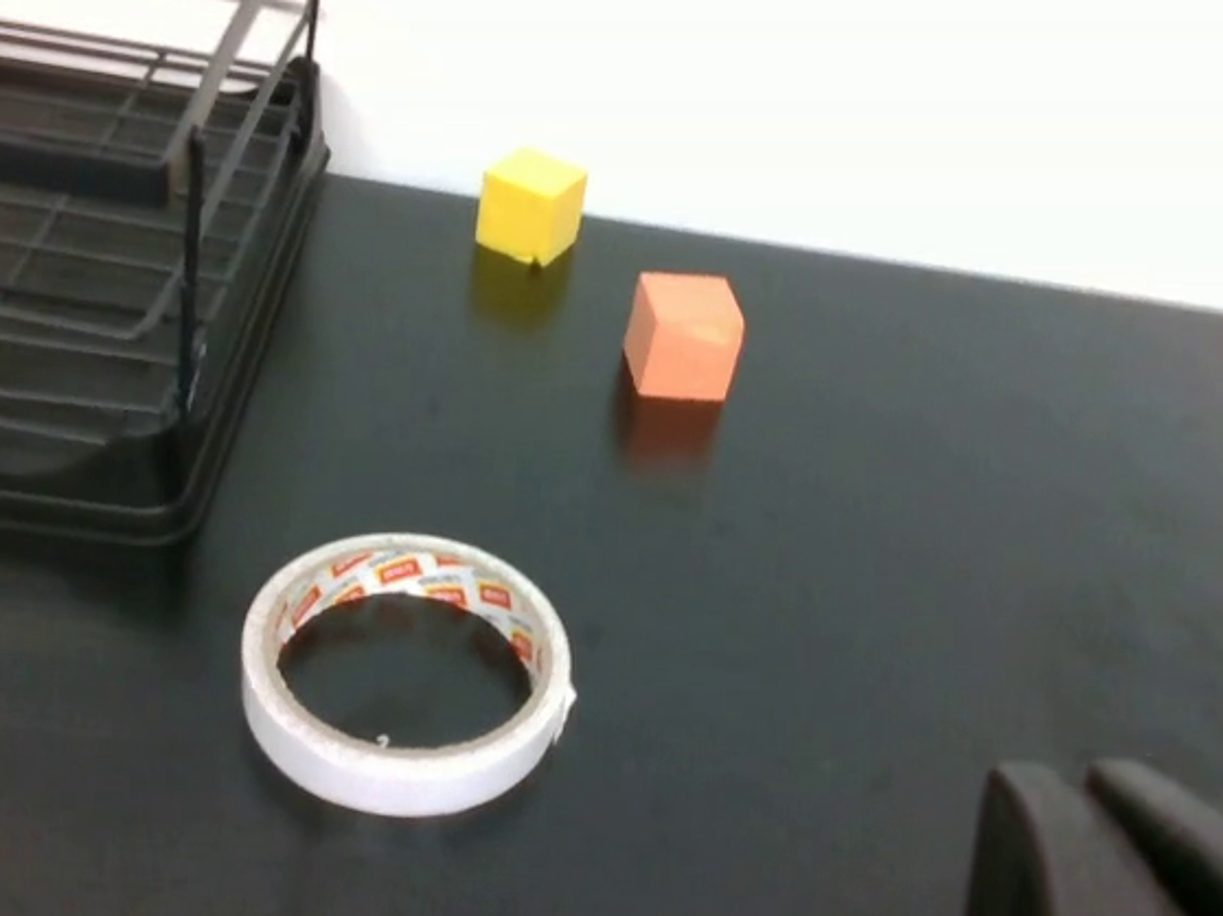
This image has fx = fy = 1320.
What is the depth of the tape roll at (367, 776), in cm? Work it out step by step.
Physical size ≈ 9.2 cm
Opposite edges: (243, 681), (569, 667)
Size in the image = sqrt((569 - 243)^2 + (681 - 667)^2) = 326 px
Depth = focal length * physical size / size in the image = 1320 * 9.2 / 326 = 37.3 cm
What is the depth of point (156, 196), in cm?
34.2
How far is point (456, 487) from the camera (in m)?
0.467
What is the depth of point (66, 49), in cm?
63.2
